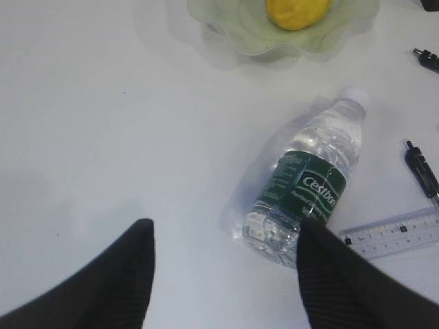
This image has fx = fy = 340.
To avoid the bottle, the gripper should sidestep left.
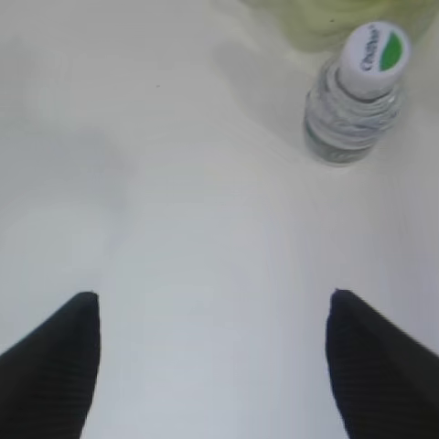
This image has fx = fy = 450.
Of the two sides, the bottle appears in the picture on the right.
